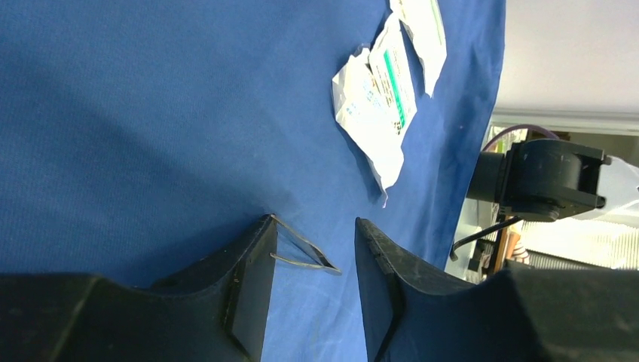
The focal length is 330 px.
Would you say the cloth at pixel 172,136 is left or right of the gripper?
Left, no doubt.
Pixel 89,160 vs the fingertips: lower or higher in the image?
Pixel 89,160 is higher in the image.
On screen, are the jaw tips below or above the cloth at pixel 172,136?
The jaw tips appear below the cloth at pixel 172,136 in the picture.
